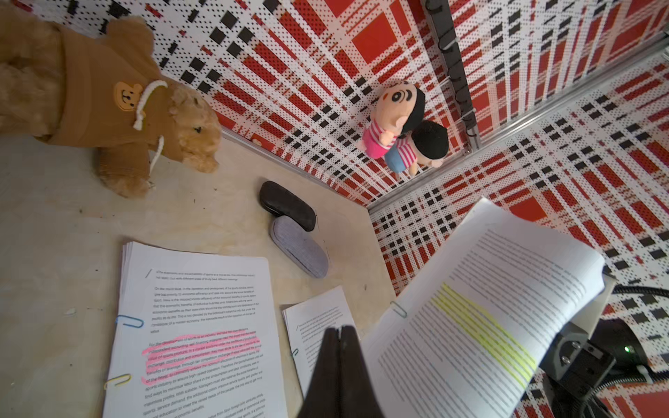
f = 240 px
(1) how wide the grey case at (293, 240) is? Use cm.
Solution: ~5.9 cm
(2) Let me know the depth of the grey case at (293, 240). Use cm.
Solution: ~47.4 cm
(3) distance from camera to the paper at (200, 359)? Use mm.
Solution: ~291 mm
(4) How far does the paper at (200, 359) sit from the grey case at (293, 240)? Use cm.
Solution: ~23.1 cm
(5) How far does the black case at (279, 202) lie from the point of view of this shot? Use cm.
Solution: ~49.6 cm
